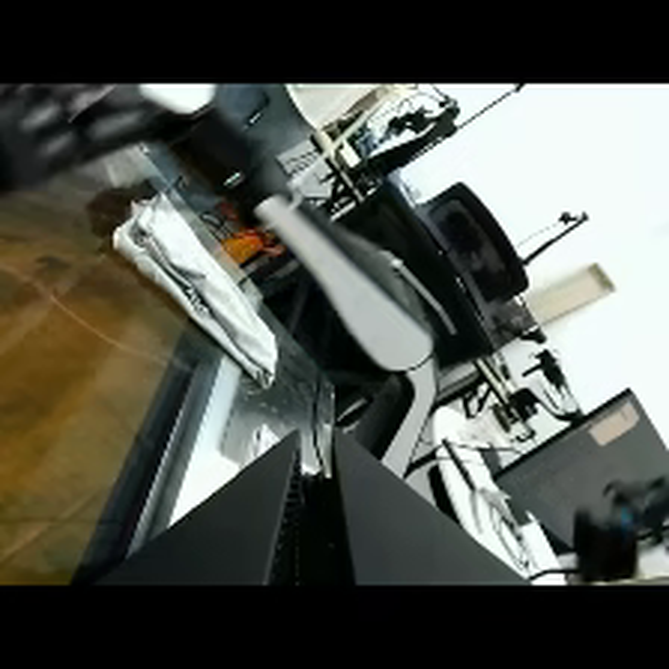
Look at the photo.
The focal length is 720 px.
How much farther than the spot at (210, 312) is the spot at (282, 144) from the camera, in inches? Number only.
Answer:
54.0
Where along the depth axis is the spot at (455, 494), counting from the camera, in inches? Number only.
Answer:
72.1
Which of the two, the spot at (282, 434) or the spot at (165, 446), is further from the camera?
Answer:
spot at (282, 434)
